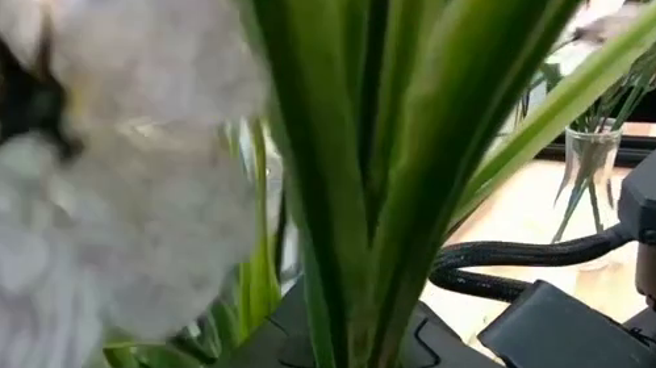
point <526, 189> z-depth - 59 cm
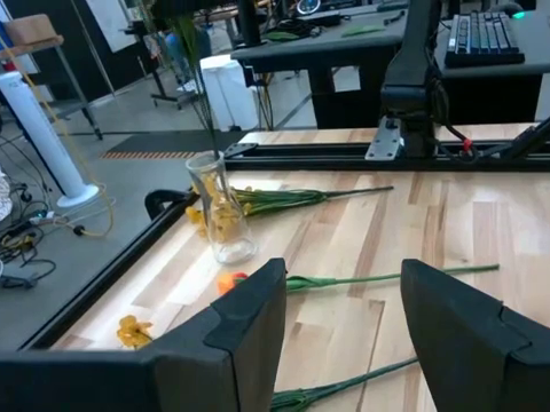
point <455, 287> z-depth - 8 cm
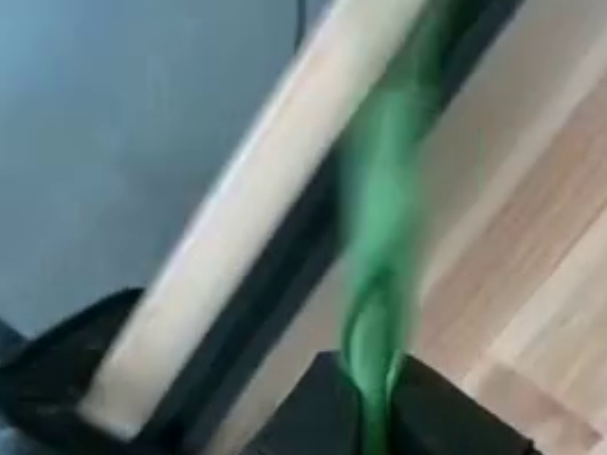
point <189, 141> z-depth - 111 cm
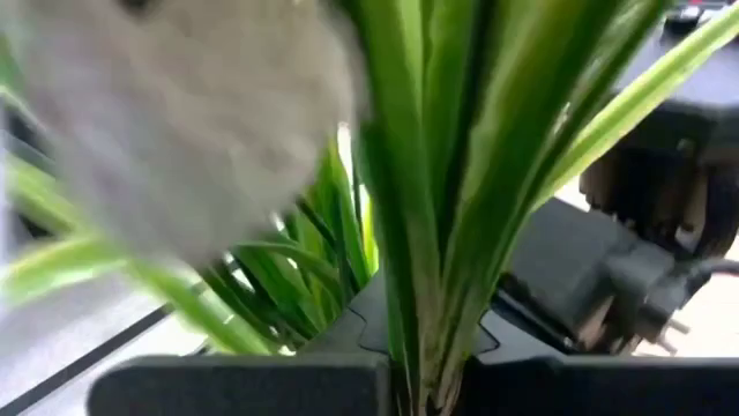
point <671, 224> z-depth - 15 cm
